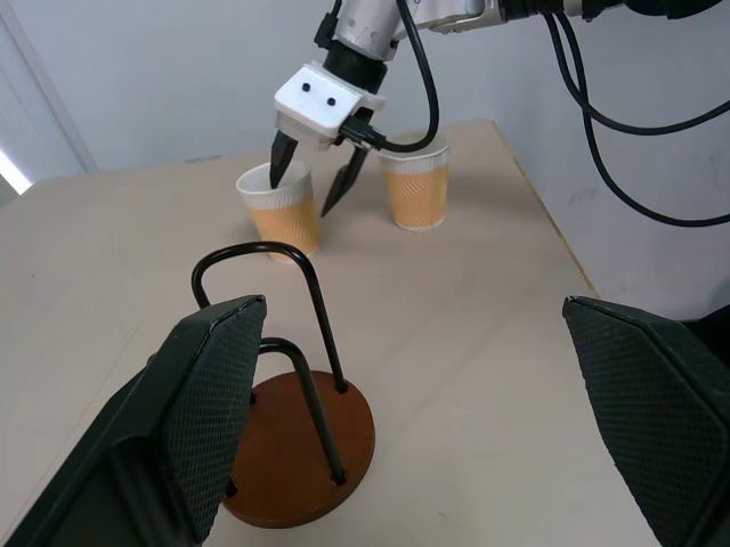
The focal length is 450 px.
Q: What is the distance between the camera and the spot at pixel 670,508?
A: 2.7 inches from the camera.
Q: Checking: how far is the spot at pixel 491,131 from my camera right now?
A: About 24.0 inches from the camera.
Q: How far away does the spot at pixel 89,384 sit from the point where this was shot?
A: Roughly 13.9 inches.
